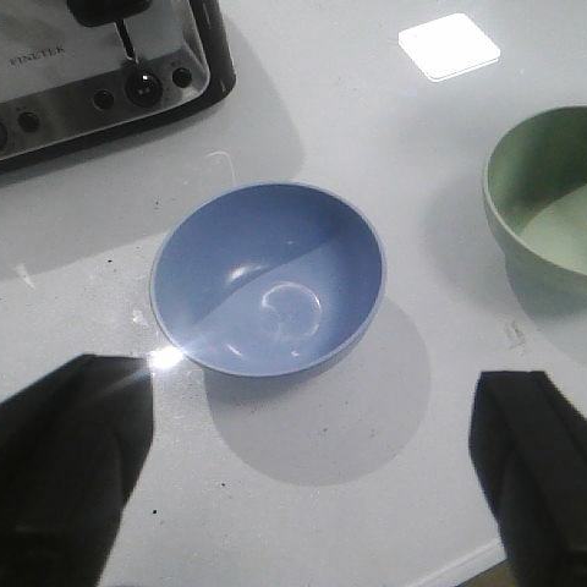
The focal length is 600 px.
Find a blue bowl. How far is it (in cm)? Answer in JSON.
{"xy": [268, 278], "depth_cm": 39.6}
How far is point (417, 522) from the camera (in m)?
0.311
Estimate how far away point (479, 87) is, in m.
0.500
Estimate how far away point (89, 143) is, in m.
0.467
